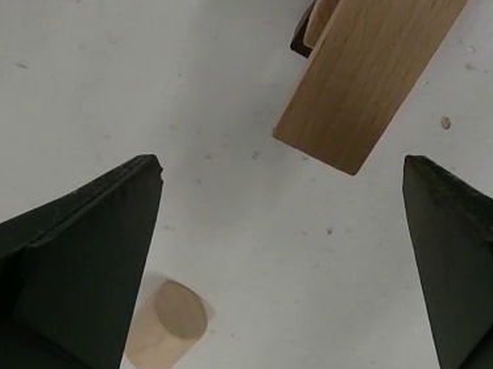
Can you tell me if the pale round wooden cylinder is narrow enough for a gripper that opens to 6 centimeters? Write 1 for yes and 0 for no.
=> 1
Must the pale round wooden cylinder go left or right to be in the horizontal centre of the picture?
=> right
